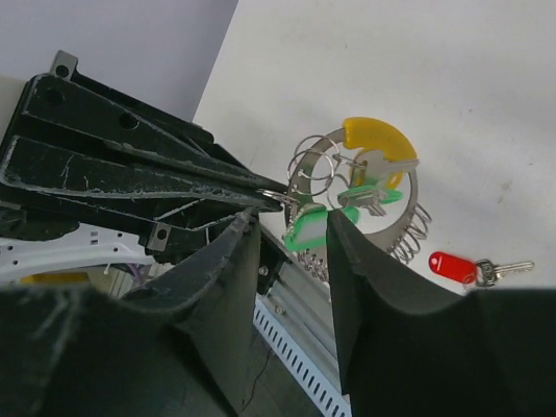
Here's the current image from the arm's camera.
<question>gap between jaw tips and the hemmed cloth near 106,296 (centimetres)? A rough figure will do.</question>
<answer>no hemmed cloth visible</answer>
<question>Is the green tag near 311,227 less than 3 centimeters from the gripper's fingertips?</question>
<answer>no</answer>
